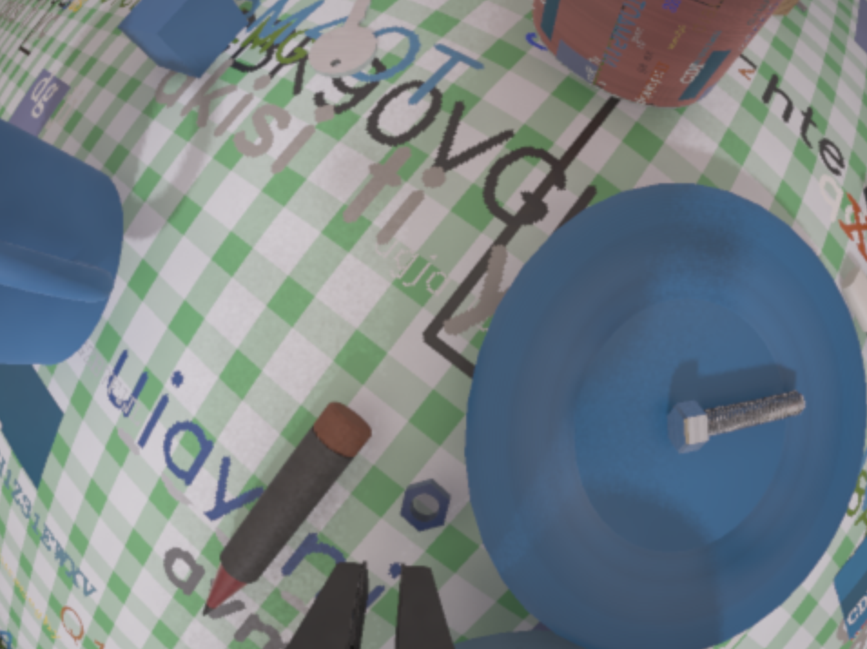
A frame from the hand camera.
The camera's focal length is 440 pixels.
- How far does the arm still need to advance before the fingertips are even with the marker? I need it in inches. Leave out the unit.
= 0.5
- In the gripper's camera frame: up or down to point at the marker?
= up
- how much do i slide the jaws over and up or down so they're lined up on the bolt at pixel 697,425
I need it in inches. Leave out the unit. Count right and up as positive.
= (3.3, 1.6)
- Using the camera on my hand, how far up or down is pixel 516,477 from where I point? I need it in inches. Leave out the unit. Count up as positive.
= 1.0
